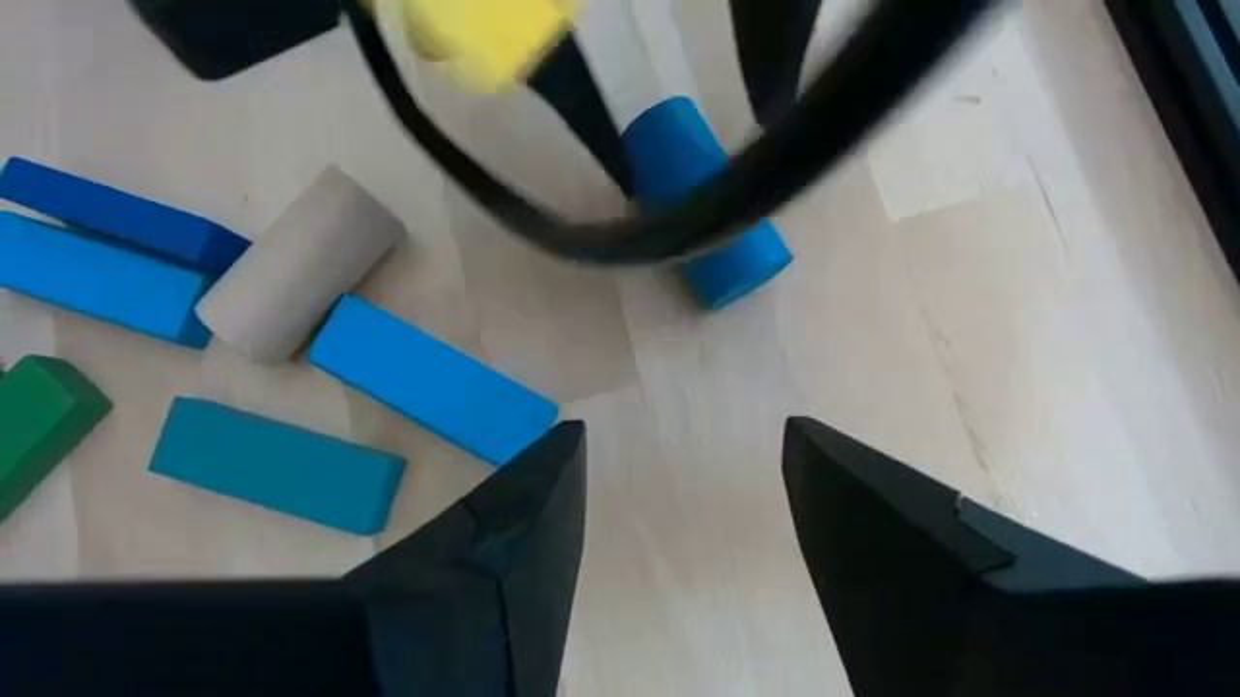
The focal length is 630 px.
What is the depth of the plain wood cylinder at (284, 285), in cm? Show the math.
Actual span ≈ 6.0 cm
Endpoints: (231, 344), (369, 195)
Apparent span = √((369 - 231)² + (344 - 195)²) = 203 px
Depth = focal length · actual span / apparent span = 630 · 6.0 / 203 = 18.6 cm
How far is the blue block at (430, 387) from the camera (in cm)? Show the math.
Actual span ≈ 2.4 cm
Endpoints: (413, 419), (452, 349)
Apparent span = √((452 - 413)² + (419 - 349)²) = 80 px
Depth = focal length · actual span / apparent span = 630 · 2.4 / 80 = 18.9 cm
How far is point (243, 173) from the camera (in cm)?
22.3
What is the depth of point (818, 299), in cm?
20.5
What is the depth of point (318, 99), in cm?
22.7
